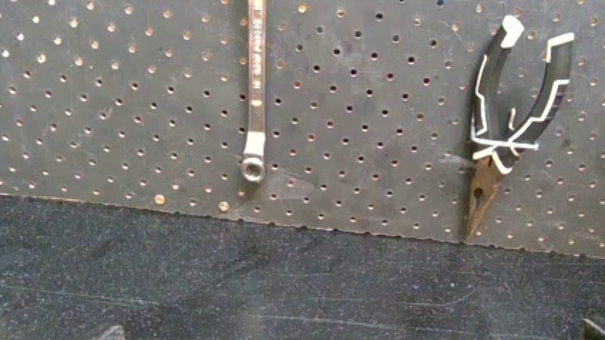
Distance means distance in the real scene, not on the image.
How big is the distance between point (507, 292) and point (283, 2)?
0.847ft

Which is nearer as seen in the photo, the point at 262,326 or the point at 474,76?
the point at 262,326

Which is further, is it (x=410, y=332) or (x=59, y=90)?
(x=59, y=90)

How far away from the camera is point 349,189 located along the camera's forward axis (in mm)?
365

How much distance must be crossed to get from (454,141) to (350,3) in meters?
0.125

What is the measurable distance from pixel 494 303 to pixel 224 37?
0.871 ft

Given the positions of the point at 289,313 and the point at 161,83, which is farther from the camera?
the point at 161,83

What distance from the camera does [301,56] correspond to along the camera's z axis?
1.068ft

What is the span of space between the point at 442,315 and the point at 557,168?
145 mm

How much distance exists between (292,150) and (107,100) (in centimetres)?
14.1

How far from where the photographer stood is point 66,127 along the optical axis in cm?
36.7

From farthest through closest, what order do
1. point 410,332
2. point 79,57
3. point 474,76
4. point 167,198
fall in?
point 167,198 > point 79,57 > point 474,76 > point 410,332

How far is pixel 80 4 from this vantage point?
0.327 meters

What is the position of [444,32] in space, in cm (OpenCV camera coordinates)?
(9.7, -9.4, 30.8)

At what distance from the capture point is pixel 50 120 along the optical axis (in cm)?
36.6

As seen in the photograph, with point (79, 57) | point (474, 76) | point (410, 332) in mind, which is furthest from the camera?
point (79, 57)

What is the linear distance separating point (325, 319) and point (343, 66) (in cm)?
17.3

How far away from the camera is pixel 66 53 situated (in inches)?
13.48

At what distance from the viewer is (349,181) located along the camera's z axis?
1.187 feet

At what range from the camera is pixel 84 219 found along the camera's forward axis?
14.87 inches

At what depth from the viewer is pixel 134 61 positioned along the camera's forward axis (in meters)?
0.339

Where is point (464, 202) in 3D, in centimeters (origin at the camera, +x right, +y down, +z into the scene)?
(13.0, 2.6, 35.8)

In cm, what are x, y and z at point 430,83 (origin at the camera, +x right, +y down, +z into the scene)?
(9.2, -6.2, 32.3)
